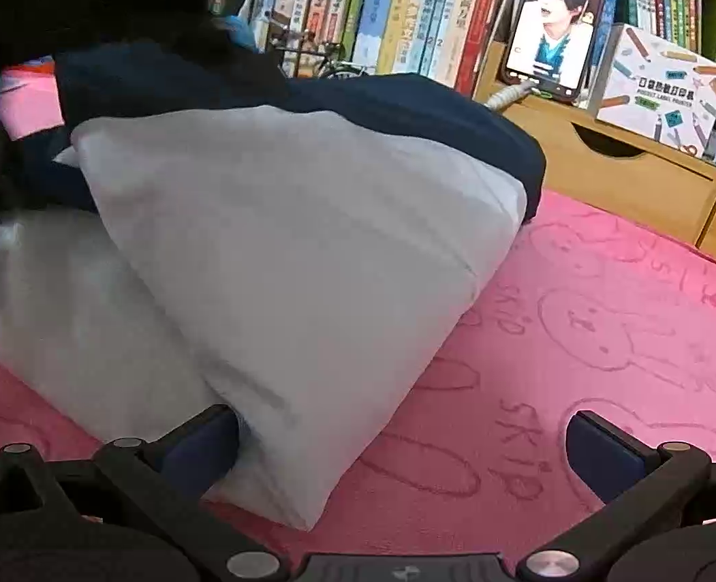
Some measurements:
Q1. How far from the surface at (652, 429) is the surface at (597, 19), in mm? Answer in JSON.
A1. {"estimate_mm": 388}

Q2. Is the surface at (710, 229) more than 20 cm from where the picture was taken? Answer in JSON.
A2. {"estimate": true}

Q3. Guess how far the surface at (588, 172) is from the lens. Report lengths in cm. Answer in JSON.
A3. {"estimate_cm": 42.0}

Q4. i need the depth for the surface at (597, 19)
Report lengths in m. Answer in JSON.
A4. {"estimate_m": 0.396}

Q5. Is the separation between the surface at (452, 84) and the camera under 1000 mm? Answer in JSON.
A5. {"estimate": true}

